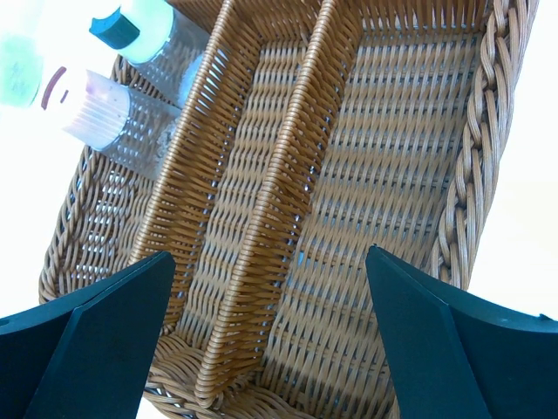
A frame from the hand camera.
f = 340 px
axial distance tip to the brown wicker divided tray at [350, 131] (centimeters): 10.8
